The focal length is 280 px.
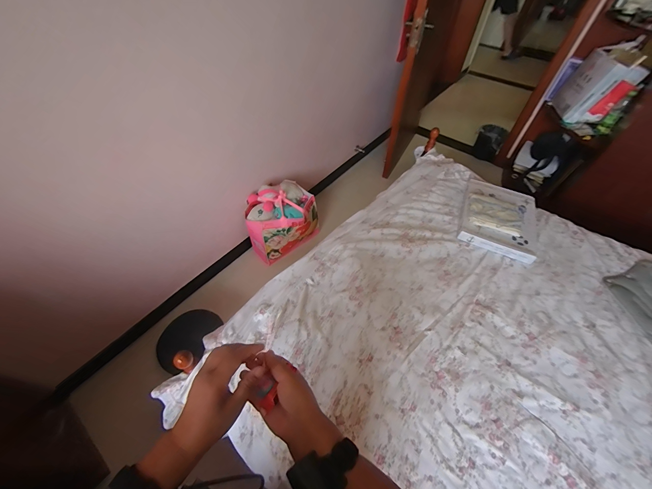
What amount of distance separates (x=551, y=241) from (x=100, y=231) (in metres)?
1.876

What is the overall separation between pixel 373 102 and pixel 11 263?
7.323 feet

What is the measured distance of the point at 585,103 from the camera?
5.112ft

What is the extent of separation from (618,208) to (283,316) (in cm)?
191.3

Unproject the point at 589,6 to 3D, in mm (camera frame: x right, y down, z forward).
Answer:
(1472, -1330, 1547)

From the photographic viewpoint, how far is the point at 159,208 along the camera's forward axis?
126.1 centimetres

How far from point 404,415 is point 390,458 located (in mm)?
112

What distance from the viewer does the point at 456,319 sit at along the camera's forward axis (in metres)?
0.954

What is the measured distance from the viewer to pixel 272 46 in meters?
1.549

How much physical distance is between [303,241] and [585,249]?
1346 mm

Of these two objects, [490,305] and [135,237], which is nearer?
[490,305]

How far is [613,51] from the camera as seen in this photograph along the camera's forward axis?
148.3cm

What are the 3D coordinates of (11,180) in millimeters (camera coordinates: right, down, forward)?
(-841, -171, 740)

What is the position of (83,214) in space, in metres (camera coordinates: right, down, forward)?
(-0.886, -0.111, 1.010)

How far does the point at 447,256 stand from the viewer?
1113mm

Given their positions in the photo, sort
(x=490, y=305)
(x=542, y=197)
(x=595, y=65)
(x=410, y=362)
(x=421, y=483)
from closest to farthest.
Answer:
(x=421, y=483), (x=410, y=362), (x=490, y=305), (x=595, y=65), (x=542, y=197)

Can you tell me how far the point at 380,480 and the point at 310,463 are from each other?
8.4 cm

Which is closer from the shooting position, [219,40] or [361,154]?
[219,40]

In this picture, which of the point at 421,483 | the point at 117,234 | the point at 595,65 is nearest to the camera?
the point at 421,483

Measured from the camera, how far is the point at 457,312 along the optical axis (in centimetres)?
97.4

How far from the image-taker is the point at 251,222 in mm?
1456

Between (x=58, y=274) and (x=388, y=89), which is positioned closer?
(x=58, y=274)

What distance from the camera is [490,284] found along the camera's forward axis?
106.0 centimetres
